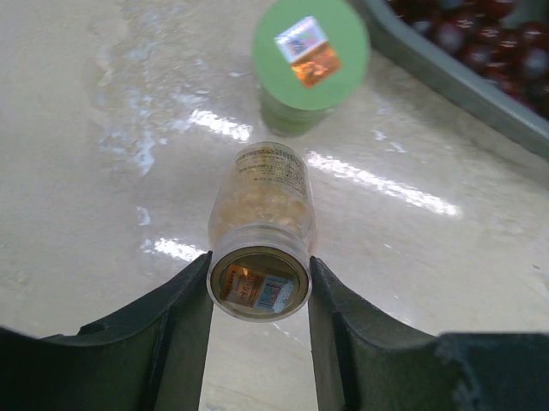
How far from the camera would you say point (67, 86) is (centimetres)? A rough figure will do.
24 centimetres.
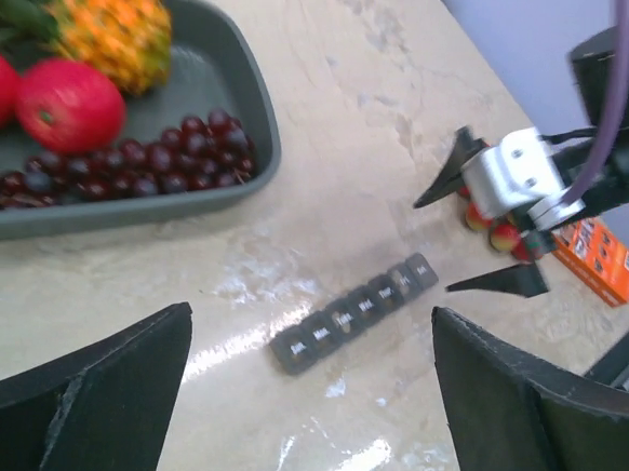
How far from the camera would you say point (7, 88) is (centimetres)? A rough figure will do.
35 centimetres.
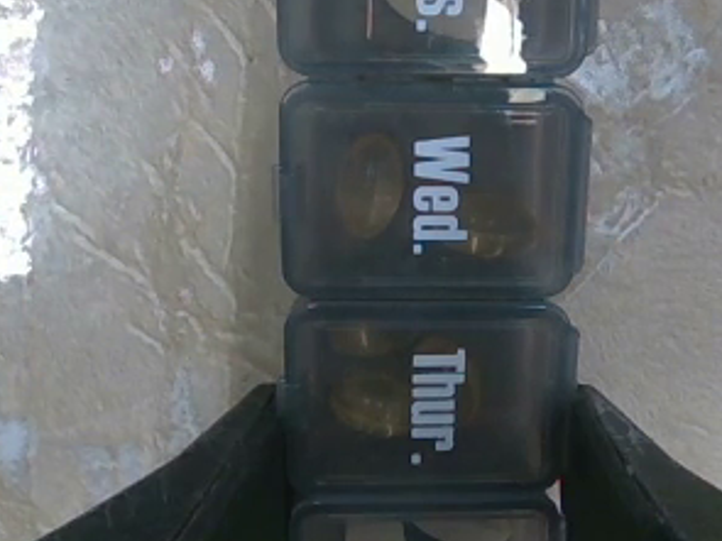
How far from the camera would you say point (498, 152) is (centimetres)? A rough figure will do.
12 centimetres.
